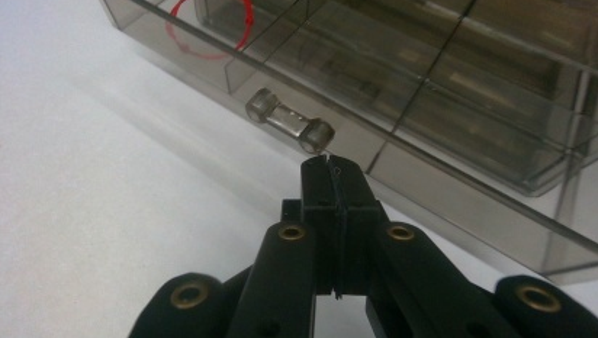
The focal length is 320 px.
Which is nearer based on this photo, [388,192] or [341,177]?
[341,177]

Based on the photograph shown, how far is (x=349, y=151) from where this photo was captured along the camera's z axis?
123 millimetres

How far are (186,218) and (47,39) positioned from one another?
0.526ft

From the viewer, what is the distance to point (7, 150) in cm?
15.8

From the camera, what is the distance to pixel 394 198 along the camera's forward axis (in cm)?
16.6

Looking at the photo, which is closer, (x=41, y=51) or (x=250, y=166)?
(x=250, y=166)

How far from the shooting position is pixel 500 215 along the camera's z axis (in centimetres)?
10.3

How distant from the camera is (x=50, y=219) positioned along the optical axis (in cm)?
14.3

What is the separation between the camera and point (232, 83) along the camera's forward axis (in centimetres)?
13.5

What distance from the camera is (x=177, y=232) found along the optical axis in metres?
0.145

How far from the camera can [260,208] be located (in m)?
0.155

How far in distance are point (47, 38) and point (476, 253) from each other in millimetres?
283

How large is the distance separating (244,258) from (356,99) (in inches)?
4.33

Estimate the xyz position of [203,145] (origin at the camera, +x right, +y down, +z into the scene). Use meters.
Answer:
(-0.052, -0.013, 0.171)

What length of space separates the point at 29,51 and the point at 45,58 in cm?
1.2

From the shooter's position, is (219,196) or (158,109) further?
(158,109)

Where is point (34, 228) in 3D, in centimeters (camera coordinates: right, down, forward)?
(-12.0, 2.7, 14.0)

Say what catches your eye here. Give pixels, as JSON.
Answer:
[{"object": "little clear drawer handle", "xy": [291, 128]}, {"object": "red ring", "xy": [209, 26]}]
